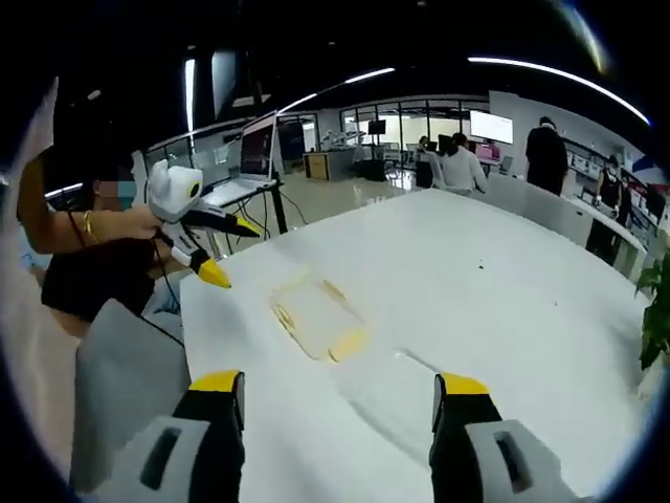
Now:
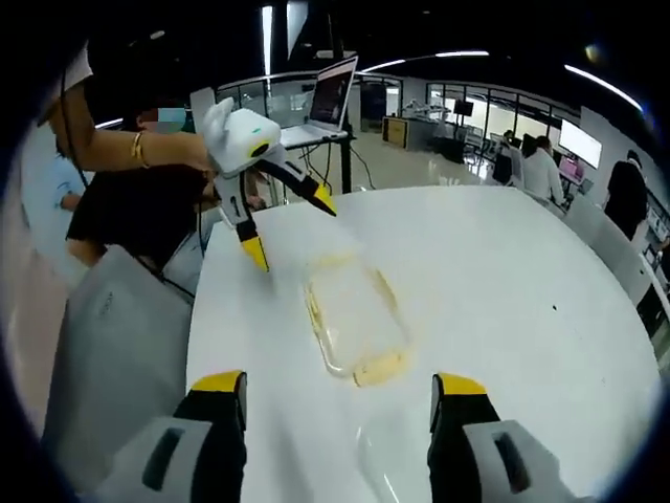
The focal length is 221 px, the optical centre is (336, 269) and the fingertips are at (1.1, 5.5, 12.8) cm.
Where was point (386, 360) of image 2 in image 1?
[350, 339]
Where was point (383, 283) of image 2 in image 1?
[331, 287]
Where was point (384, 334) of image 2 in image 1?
[344, 322]
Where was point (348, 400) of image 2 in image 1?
[329, 373]
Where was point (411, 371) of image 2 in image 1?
[374, 343]
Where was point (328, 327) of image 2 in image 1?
[299, 328]
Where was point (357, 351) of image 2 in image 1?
[327, 339]
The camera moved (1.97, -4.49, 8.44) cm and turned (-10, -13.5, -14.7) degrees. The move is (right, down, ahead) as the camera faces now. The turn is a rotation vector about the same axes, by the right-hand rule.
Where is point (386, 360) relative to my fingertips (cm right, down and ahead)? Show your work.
Match in image 1: (350, 339)
Lens distortion: too large to triangulate
Depth ≈ 23.1 cm
Right of the camera ≈ 5.5 cm
Down from the camera ≈ 10.2 cm
From the fingertips = (right, down, depth) - fingertips = (5.5, 10.2, 23.1) - (1.1, 5.5, 12.8) = (4.4, 4.7, 10.3) cm
Between the fingers? no
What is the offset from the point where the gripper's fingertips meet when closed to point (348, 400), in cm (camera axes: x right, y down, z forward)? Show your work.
Match in image 1: (329, 373)
Lens distortion: too large to triangulate
Depth ≈ 19.9 cm
Right of the camera ≈ 1.1 cm
Down from the camera ≈ 13.4 cm
From the fingertips = (right, down, depth) - fingertips = (1.1, 13.4, 19.9) - (1.1, 5.5, 12.8) = (0.0, 7.9, 7.1) cm
Between the fingers? no
